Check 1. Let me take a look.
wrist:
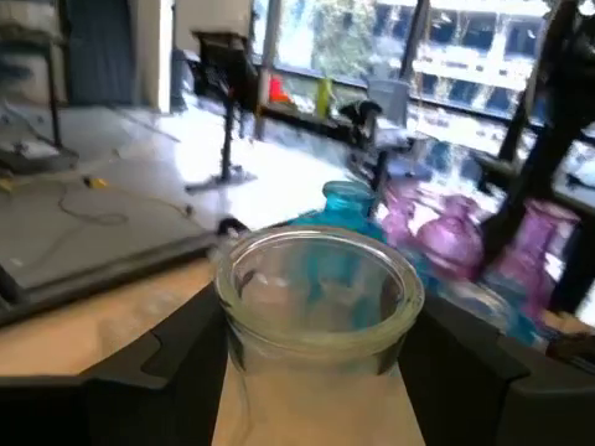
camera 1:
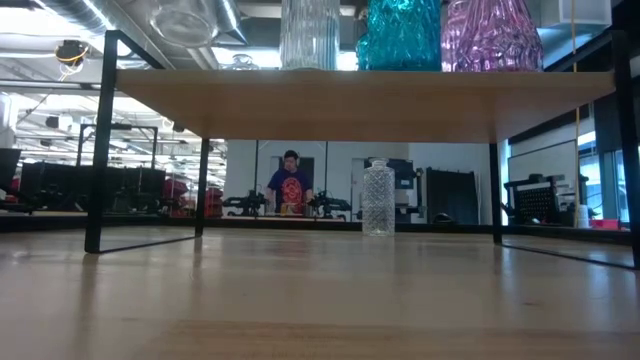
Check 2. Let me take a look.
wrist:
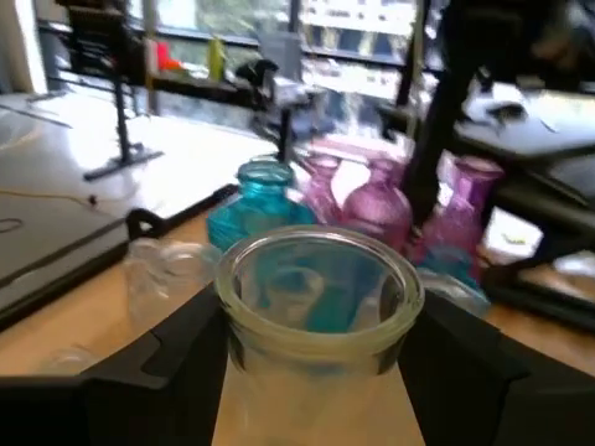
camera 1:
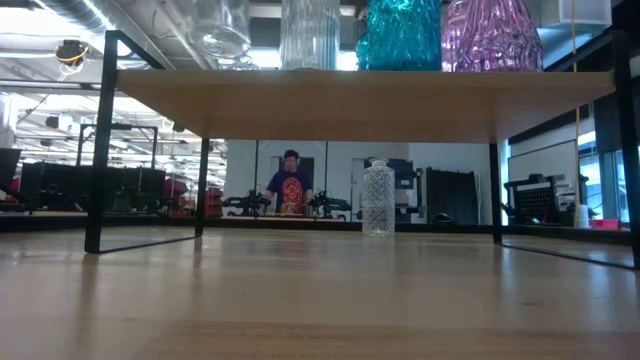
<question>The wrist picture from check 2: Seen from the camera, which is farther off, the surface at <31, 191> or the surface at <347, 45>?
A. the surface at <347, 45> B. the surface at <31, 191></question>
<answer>A. the surface at <347, 45></answer>
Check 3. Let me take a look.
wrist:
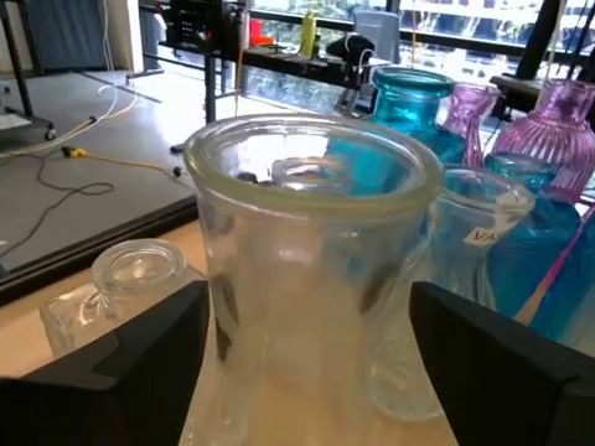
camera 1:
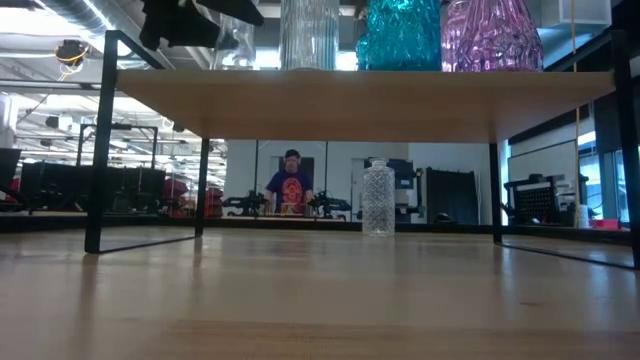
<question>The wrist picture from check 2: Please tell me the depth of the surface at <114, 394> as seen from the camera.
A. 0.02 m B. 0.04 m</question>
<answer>B. 0.04 m</answer>
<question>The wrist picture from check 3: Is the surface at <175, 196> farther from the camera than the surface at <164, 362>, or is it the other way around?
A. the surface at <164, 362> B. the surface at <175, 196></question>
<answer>B. the surface at <175, 196></answer>
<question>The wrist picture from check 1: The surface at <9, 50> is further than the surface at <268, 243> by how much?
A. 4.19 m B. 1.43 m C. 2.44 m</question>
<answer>C. 2.44 m</answer>
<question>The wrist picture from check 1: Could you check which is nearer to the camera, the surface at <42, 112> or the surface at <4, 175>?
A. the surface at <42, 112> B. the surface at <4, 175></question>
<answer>B. the surface at <4, 175></answer>
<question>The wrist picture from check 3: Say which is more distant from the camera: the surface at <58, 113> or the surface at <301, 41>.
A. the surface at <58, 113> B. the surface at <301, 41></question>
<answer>A. the surface at <58, 113></answer>
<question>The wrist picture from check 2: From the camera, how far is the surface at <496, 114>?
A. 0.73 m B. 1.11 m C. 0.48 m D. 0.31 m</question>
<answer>B. 1.11 m</answer>
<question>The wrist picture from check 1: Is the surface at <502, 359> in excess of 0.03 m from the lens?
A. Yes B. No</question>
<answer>A. Yes</answer>
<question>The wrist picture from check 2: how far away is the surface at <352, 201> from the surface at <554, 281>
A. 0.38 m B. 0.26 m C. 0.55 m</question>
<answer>C. 0.55 m</answer>
